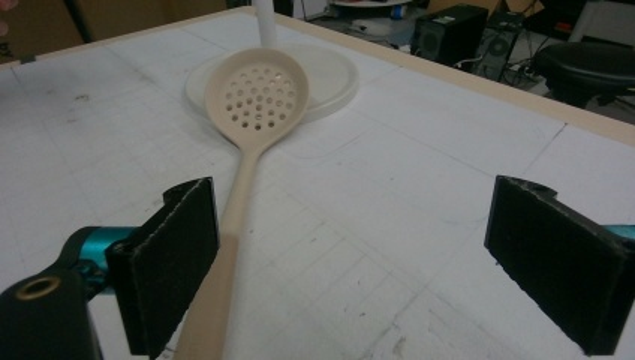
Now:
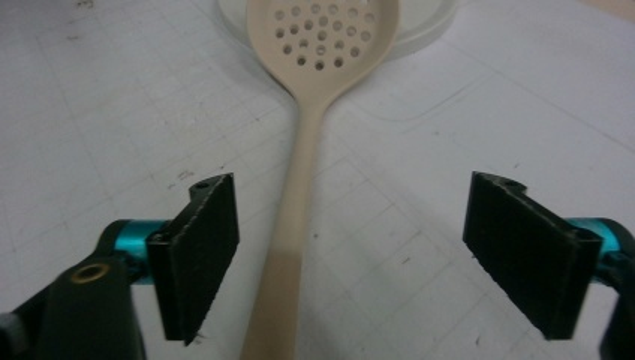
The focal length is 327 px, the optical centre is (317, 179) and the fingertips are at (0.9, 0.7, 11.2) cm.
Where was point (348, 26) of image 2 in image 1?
[276, 100]
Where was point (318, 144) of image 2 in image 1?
[255, 176]
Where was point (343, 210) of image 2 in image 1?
[271, 214]
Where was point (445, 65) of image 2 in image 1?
[348, 122]
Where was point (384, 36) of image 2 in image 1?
[300, 104]
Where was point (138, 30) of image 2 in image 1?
[124, 113]
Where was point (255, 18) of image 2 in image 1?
[211, 98]
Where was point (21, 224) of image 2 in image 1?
[28, 243]
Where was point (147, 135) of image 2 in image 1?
[129, 180]
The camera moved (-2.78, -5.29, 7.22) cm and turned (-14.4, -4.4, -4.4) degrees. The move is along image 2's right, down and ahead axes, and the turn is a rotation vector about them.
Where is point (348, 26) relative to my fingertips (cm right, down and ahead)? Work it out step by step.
Match in image 1: (276, 100)
Lens distortion: small
Corrected for the turn = (276, 100) rotated by (14.4, 4.4, 4.4) degrees = (309, 4)
Disparity in x = 309 − 348 = -39 px
Pixels from centre = 309 − 317 = -8 px
Depth = (focal length × move right − pixels from centre × move ahead) / disparity = (327 × (-2.78) − (-8) × 7.22) / (-39) = (-909.06 − (-57.76)) / (-39) = -851.3 / (-39) = 21.8 cm
Right of the camera = (x − centre x) × depth / focal length = (348 − 317) × 21.8 / 327 = 2.1 cm
Down from the camera = (y − centre y) × depth / focal length = (26 − 179) × 21.8 / 327 = -10.2 cm
From the fingertips = (right, down, depth) − fingertips = (2.1, -10.2, 21.8) − (0.9, 0.7, 11.2) = (1.2, -10.9, 10.6) cm
Would the fingertips close on that exact spot? no
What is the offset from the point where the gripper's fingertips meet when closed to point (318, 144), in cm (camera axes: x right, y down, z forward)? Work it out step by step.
Match in image 1: (255, 176)
Lens distortion: small
Corrected for the turn = (255, 176) rotated by (14.4, 4.4, 4.4) degrees = (283, 88)
Disparity in y = 88 − 144 = -56 px
Pixels from centre = 88 − 179 = -91 px
Depth = (focal length × move down − pixels from centre × move ahead) / disparity = (327 × (-5.29) − (-91) × 7.22) / (-56) = (-1729.83 − (-657.02)) / (-56) = -1072.81 / (-56) = 19.2 cm
Right of the camera = (x − centre x) × depth / focal length = (318 − 317) × 19.2 / 327 = 0.1 cm
Down from the camera = (y − centre y) × depth / focal length = (144 − 179) × 19.2 / 327 = -2.1 cm
From the fingertips = (right, down, depth) − fingertips = (0.1, -2.1, 19.2) − (0.9, 0.7, 11.2) = (-0.8, -2.8, 8.0) cm
Would the fingertips close on that exact spot? no
